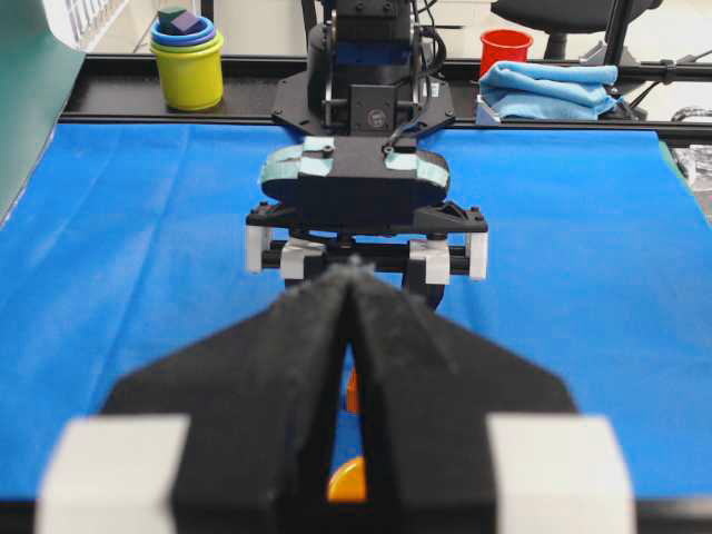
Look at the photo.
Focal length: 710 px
Q1. What's the z-distance of point column 31, row 466 from the camera, in inches? Return JSON.
A1. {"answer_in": 18.8}

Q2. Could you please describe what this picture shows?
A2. A robot's gripper is seen from above a blue-covered work surface with a couple of orange objects on it, facing another black robotic arm, with colourful containers and a cloth along the far edge.

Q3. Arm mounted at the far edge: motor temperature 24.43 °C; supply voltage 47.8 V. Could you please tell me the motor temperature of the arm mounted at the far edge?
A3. The motor temperature of that arm is 24.43 °C.

Q4. Camera-to-point column 76, row 208 range, in inches? Return JSON.
A4. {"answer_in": 27.9}

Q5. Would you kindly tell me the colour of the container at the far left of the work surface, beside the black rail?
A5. Yellow, or yellow-green

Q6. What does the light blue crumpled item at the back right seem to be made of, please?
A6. It seems to be made of soft fabric, like a towel.

Q7. Is the point @ column 551, row 90 at less than 20 in from the camera? Return JSON.
A7. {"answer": false}

Q8. How far is the point @ column 551, row 90 located from point column 670, row 258, in inches? Return JSON.
A8. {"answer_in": 12.4}

